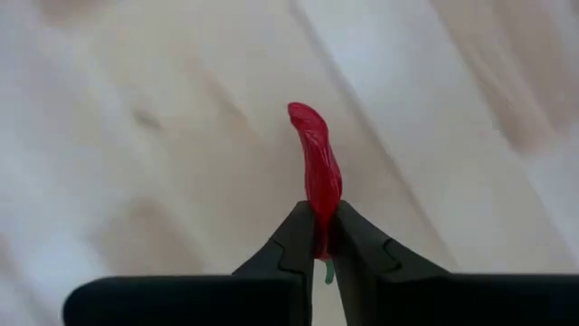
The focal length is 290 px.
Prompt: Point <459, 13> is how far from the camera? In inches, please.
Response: 4.5 in

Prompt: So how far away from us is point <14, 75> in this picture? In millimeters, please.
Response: 125 mm

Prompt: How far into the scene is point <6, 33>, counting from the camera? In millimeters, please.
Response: 123 mm

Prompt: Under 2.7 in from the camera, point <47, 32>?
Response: no

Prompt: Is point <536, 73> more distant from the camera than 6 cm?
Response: yes

